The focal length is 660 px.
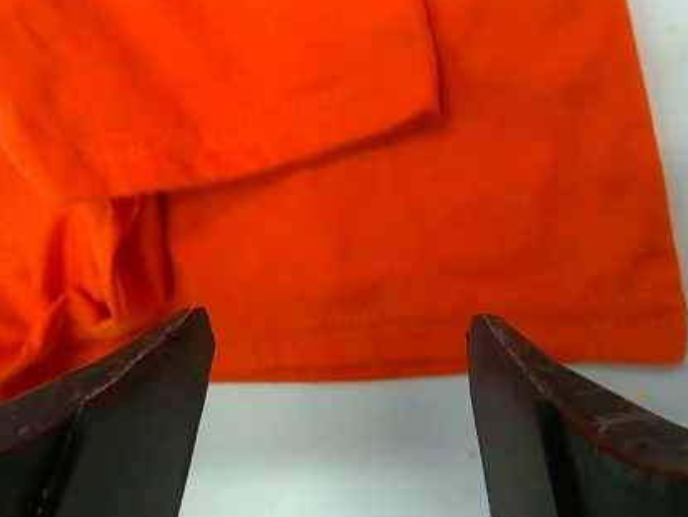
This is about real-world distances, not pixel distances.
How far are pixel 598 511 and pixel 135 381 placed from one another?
0.071 m

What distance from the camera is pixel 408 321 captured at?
21.7 cm

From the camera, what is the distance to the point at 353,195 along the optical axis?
21.5 centimetres

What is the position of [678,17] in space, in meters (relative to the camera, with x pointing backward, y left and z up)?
(-0.158, -0.083, 0.059)

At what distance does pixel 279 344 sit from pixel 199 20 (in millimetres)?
119

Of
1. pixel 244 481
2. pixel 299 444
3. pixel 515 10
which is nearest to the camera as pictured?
pixel 515 10

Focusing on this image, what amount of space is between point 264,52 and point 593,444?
17.7 centimetres

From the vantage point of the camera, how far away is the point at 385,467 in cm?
23.9

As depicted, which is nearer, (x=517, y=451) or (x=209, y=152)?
(x=517, y=451)

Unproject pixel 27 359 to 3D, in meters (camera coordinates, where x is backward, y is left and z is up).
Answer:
(-0.284, 0.137, -0.044)

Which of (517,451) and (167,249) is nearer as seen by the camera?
(517,451)

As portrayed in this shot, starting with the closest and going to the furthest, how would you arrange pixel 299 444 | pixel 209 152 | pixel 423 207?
pixel 423 207
pixel 209 152
pixel 299 444

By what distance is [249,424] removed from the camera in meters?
0.267

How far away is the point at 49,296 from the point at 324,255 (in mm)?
140

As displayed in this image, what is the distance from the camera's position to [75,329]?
297mm

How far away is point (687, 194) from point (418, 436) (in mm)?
118

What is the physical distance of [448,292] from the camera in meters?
0.206

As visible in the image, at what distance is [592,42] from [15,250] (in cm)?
25.6

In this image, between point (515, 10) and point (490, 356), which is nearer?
point (490, 356)

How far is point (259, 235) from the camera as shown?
239 mm

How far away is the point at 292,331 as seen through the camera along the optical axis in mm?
242

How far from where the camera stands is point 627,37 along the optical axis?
0.164m

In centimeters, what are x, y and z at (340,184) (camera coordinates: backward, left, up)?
(-21.6, 0.1, 2.4)
